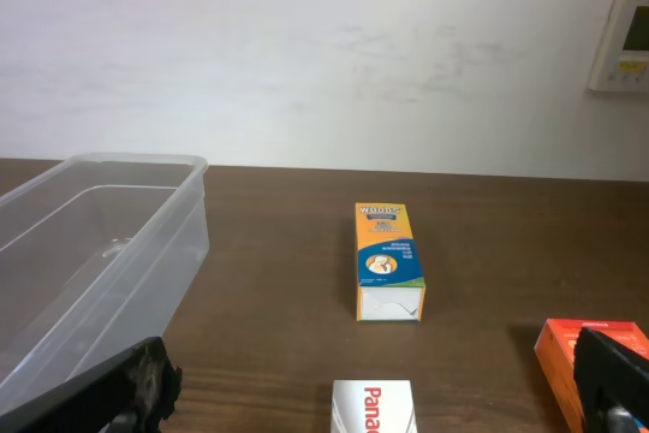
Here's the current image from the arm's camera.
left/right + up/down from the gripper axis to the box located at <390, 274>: 2.8 cm right, 11.4 cm down
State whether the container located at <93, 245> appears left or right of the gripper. left
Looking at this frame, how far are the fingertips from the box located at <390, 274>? ~24.2 cm
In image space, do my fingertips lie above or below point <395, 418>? above
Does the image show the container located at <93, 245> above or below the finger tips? above
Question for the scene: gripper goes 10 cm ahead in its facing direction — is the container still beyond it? yep
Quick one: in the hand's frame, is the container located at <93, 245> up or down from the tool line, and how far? 12.5 cm down
